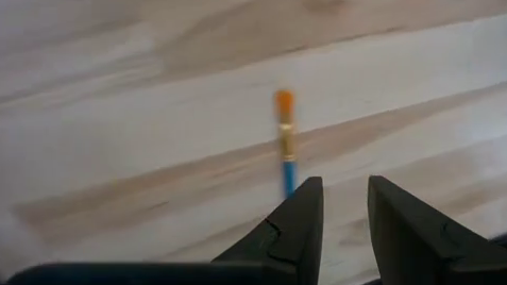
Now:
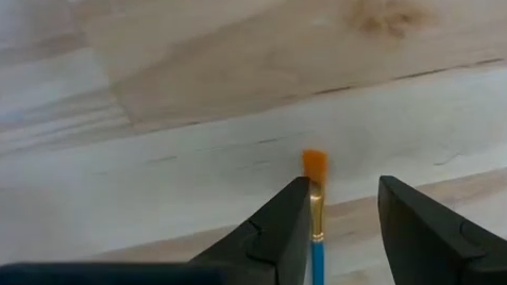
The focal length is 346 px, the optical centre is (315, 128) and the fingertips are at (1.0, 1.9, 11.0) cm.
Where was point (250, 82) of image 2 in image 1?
[244, 44]
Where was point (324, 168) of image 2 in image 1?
[292, 106]
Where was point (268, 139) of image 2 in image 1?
[254, 84]
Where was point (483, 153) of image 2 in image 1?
[396, 94]
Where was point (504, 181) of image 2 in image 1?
[414, 115]
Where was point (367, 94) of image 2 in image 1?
[319, 52]
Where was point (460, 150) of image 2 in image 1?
[381, 91]
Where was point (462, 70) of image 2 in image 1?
[377, 36]
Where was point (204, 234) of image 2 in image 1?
[213, 158]
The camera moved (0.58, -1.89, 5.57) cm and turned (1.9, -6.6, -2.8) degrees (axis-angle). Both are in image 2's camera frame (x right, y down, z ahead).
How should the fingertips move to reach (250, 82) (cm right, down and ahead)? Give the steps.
Same point in image 1: (244, 44)
Lens distortion: small
Corrected for the turn = (244, 44) rotated by (-1.9, 6.6, 2.8) degrees = (289, 55)
Shift in x = 289 - 250 = 39 px
Pixels from centre = 289 - 315 = -26 px
Depth = (focal length * move right - pixels from centre * move ahead) / shift = (346 * 0.58 - (-26) * 5.57) / 39 = (200.68 - (-144.82)) / 39 = 345.5 / 39 = 8.9 cm
Right of the camera = (x - centre x) * depth / focal length = (250 - 315) * 8.9 / 346 = -1.7 cm
Down from the camera = (y - centre y) * depth / focal length = (82 - 128) * 8.9 / 346 = -1.2 cm
Offset = (right, down, depth) - fingertips = (-1.7, -1.2, 8.9) - (1.0, 1.9, 11.0) = (-2.7, -3.1, -2.1) cm
Would closing now pinch that exact spot? no
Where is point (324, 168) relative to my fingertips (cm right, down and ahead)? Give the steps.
Same point in image 1: (292, 106)
Lens distortion: small
Corrected for the turn = (292, 106) rotated by (-1.9, 6.6, 2.8) degrees = (333, 117)
Shift in y = 117 - 168 = -51 px
Pixels from centre = 117 - 128 = -11 px
Depth = (focal length * move down - pixels from centre * move ahead) / shift = (346 * (-1.89) - (-11) * 5.57) / (-51) = (-653.94 - (-61.27)) / (-51) = -592.67 / (-51) = 11.6 cm
Right of the camera = (x - centre x) * depth / focal length = (324 - 315) * 11.6 / 346 = 0.3 cm
Down from the camera = (y - centre y) * depth / focal length = (168 - 128) * 11.6 / 346 = 1.3 cm
Offset = (right, down, depth) - fingertips = (0.3, 1.3, 11.6) - (1.0, 1.9, 11.0) = (-0.7, -0.6, 0.6) cm
Would closing now pinch that exact spot? maybe
